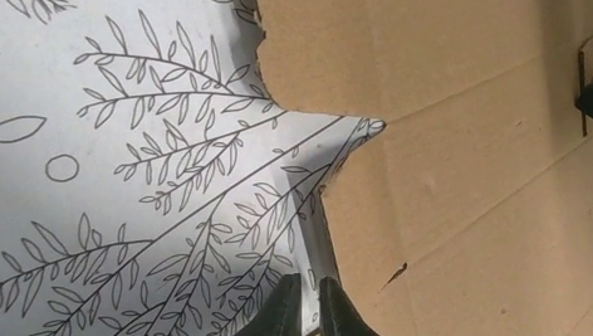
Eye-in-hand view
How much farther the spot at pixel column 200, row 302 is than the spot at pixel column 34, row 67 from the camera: 24 millimeters.
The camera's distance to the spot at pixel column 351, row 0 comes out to 158 millimeters.
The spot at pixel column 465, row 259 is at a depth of 204 millimeters.
